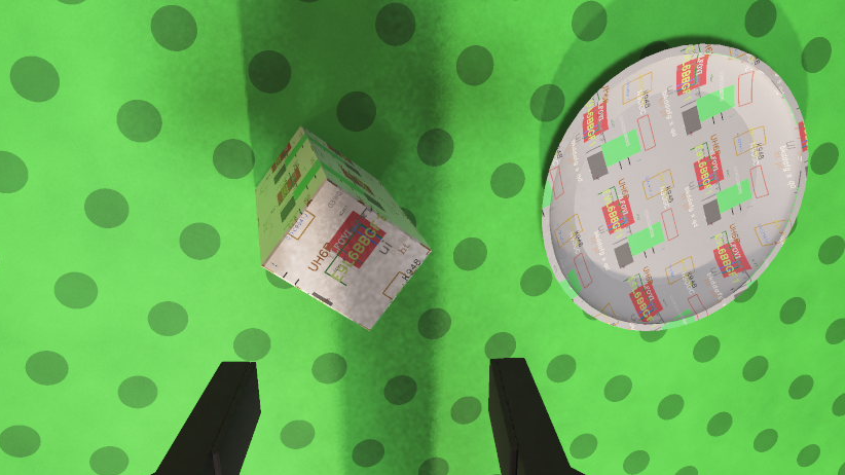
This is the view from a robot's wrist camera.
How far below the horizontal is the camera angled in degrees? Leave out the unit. 66
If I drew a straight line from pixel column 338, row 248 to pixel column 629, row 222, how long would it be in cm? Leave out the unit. 21
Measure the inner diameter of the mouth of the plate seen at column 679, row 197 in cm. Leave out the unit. 15
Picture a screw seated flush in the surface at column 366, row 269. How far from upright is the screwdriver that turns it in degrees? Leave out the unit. 0
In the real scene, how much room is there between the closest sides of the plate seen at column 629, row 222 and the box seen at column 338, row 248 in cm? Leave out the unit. 8
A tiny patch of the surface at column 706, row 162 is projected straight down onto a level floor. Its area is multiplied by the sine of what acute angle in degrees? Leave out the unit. 90
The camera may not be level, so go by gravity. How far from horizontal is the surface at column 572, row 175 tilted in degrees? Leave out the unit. 22
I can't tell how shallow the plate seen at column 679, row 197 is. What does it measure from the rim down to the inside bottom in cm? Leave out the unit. 1
